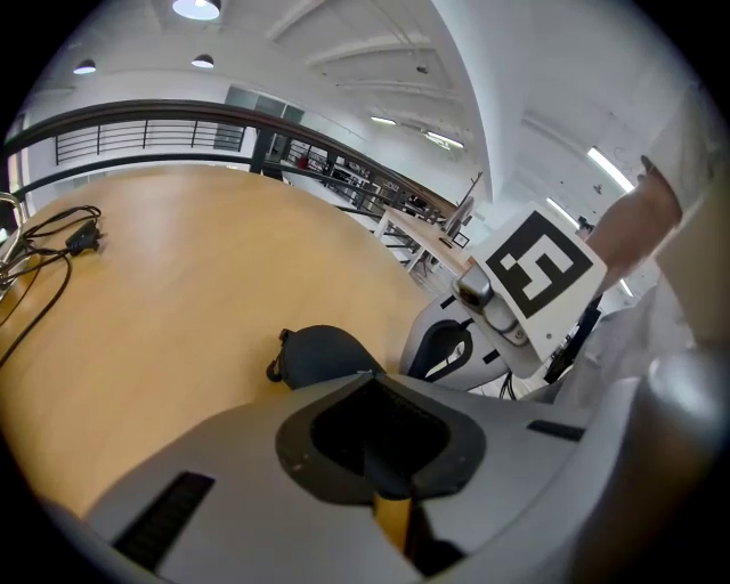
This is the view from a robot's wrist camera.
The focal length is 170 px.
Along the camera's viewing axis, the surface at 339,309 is 24 cm out.
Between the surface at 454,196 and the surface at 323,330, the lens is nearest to the surface at 323,330.
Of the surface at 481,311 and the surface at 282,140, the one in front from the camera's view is the surface at 481,311.
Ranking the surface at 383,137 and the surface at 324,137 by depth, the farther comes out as the surface at 383,137.
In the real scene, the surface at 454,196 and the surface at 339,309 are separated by 605 cm, point to point.
